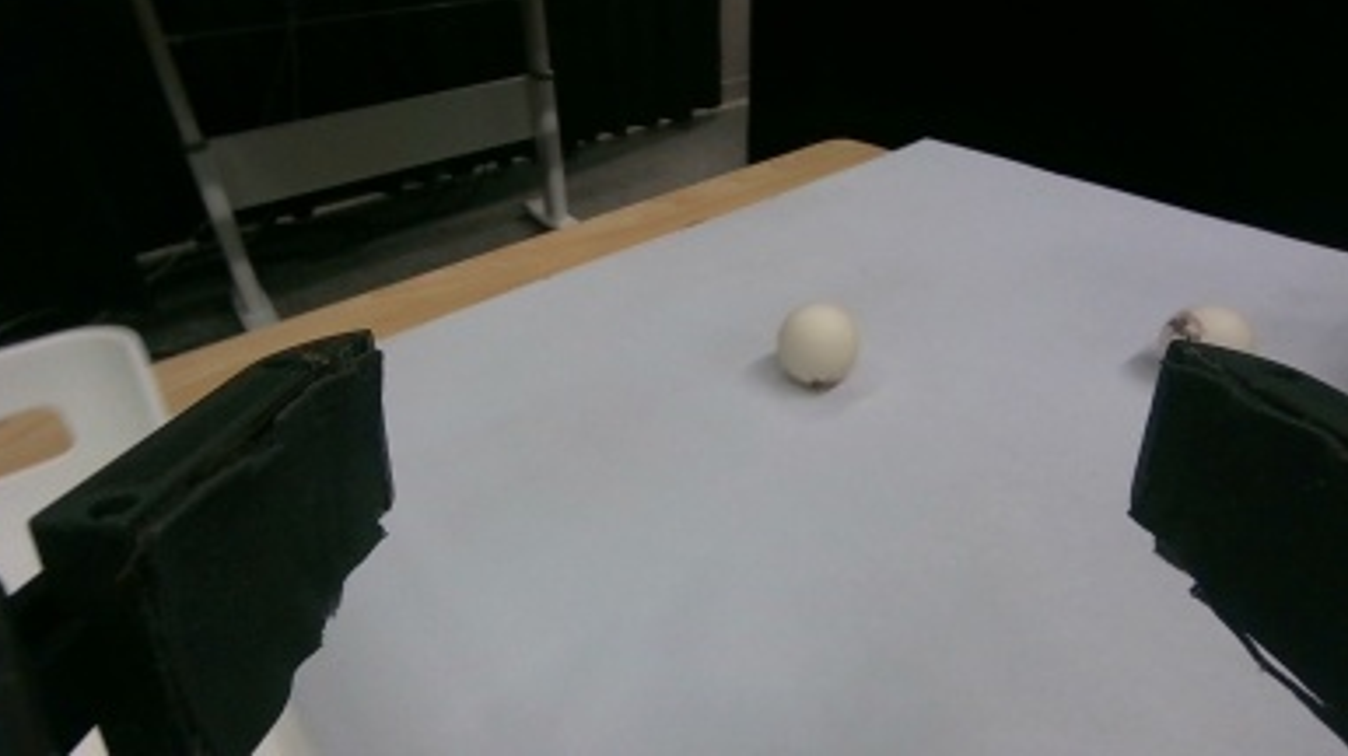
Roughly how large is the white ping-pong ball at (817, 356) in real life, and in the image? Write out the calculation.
Real size ≈ 3.8 cm
Opposite edges: (817, 306), (817, 386)
Size in pixels = 386 - 306 = 80 px
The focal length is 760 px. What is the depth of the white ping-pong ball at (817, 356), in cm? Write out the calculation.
Distance from the camera = focal length * real size / size in pixels = 760 * 3.8 / 80 = 36.1 cm
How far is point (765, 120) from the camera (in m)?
1.604
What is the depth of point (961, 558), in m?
0.284
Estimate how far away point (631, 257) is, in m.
0.499
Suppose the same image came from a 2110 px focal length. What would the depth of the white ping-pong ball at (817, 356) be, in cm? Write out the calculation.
Distance from the camera = focal length * real size / size in pixels = 2110 * 3.8 / 80 = 100.2 cm
